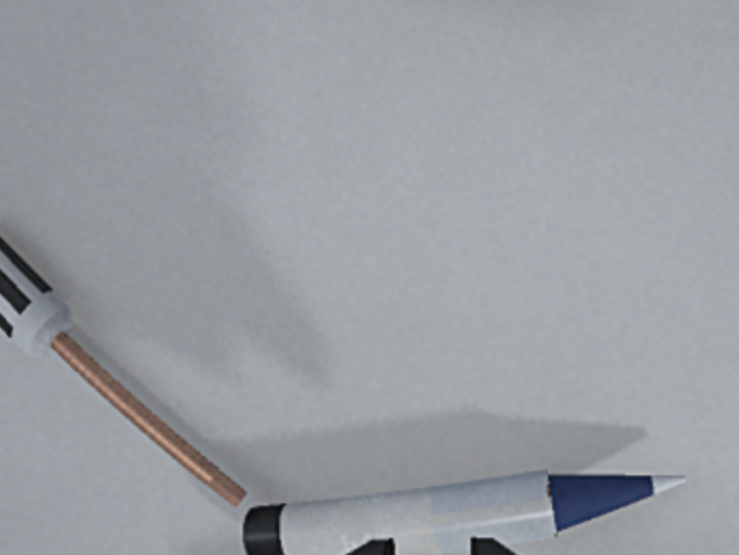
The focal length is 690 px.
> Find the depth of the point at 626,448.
~16.9 centimetres.
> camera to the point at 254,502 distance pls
~19.3 centimetres.
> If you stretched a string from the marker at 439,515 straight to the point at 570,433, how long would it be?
~4.0 centimetres.
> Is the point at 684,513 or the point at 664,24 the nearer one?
The point at 664,24.
